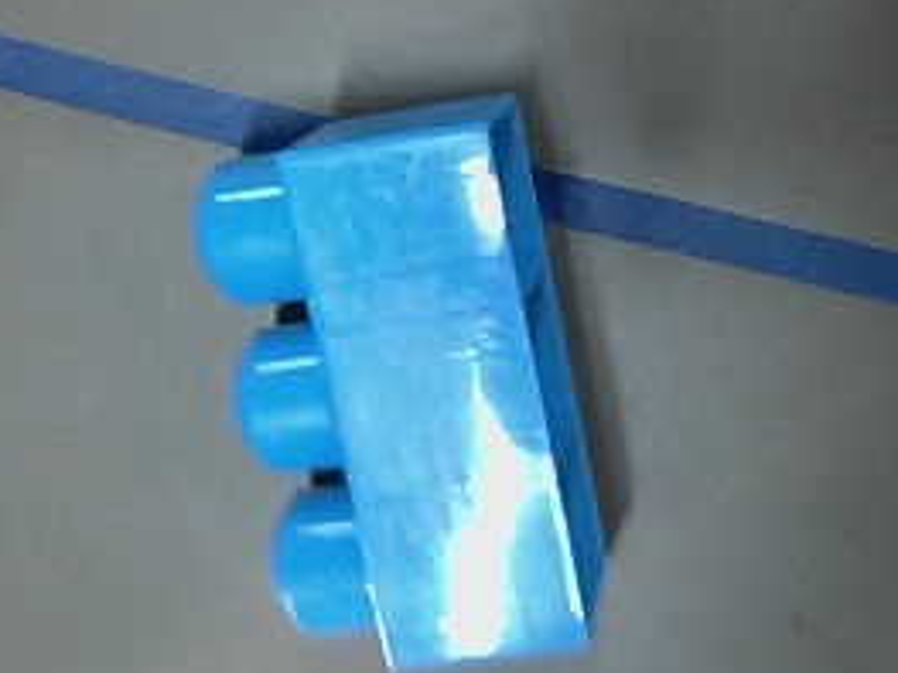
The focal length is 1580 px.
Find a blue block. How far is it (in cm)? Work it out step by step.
Position in the image: (425, 384)
Endpoints: (348, 125), (455, 661)
Apparent span = √((455 − 348)² + (661 − 125)²) = 547 px
Actual span ≈ 9.4 cm
Depth = focal length × actual span / apparent span = 1580 × 9.4 / 547 = 27.2 cm
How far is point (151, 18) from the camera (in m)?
0.29
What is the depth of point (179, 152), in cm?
29.6
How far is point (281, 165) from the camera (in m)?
0.26
